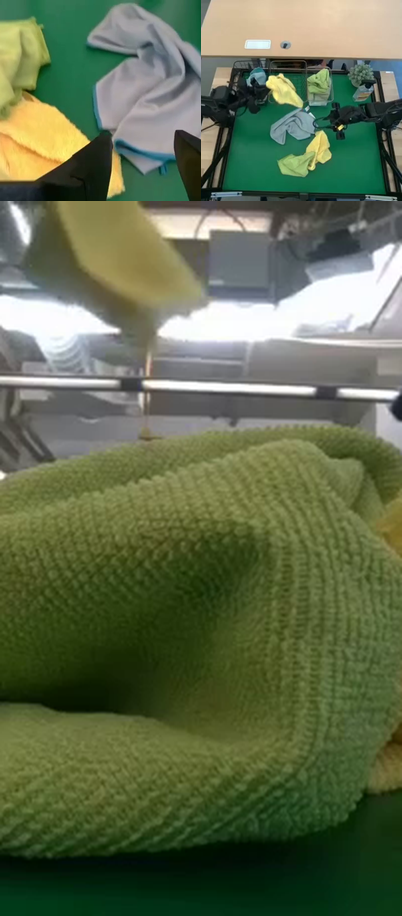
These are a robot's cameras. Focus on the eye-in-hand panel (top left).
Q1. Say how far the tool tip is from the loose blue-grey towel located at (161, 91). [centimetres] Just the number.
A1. 18.0

